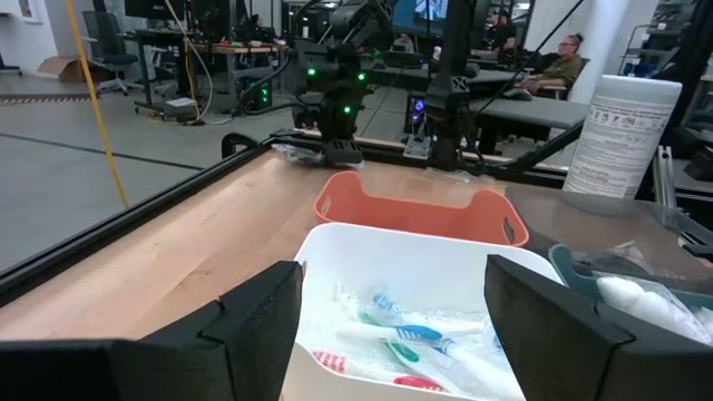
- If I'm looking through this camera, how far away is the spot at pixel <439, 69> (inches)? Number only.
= 26.3
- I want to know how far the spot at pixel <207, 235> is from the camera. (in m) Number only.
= 0.432
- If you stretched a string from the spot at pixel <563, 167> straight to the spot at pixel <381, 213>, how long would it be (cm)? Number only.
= 46.9
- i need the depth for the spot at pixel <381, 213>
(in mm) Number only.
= 467
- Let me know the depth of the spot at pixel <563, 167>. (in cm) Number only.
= 72.4
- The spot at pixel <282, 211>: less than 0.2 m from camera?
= No
